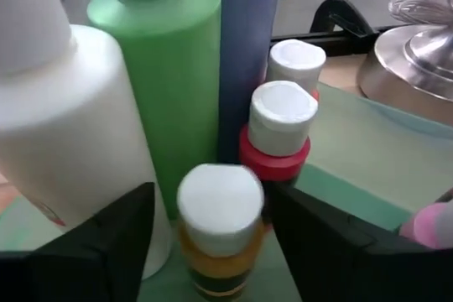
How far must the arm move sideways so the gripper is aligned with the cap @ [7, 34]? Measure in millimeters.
left: 45 mm
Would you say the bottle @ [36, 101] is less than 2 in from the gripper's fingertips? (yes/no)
no
